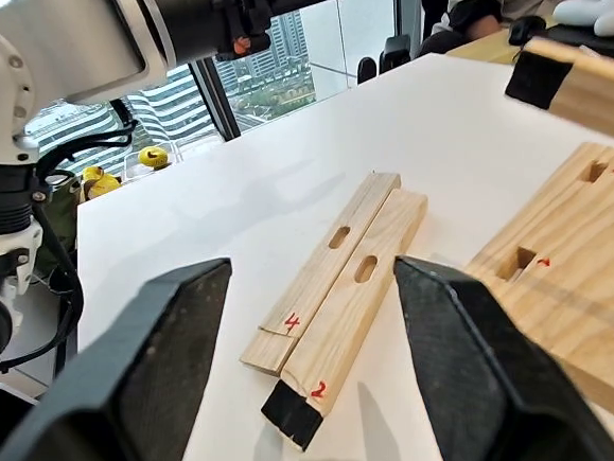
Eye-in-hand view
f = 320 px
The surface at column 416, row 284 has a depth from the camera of 9 cm.
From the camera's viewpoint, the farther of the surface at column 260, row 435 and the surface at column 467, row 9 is the surface at column 467, row 9.
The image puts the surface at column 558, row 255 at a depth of 22 cm.
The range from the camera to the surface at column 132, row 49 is 19 cm.
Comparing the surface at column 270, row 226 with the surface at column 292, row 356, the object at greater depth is the surface at column 270, row 226.
